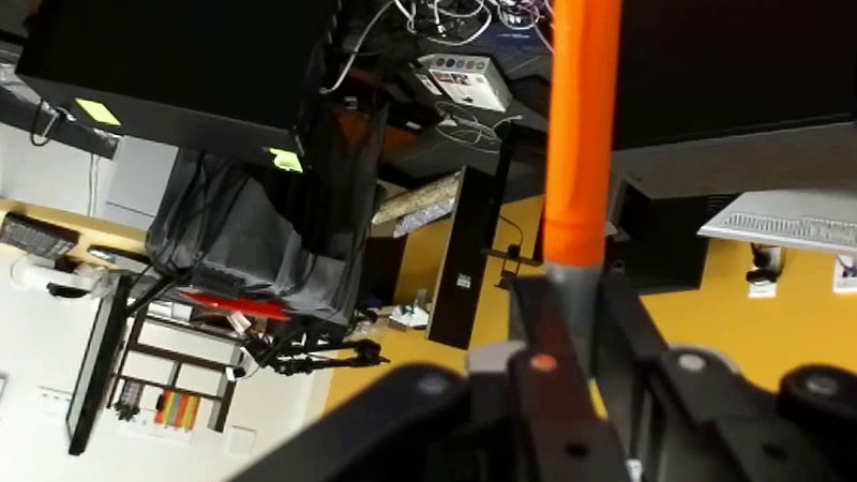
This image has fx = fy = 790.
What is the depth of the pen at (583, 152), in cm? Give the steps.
Physical span ≈ 1.2 cm
Endpoints: (547, 151), (609, 154)
Span in the image = sqrt((609 - 547)^2 + (154 - 151)^2) = 62 px
Distance from the camera = focal length * physical span / span in the image = 790 * 1.2 / 62 = 15.3 cm
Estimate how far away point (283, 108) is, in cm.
144.3
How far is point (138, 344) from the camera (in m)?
2.29
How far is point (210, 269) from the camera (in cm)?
164.2
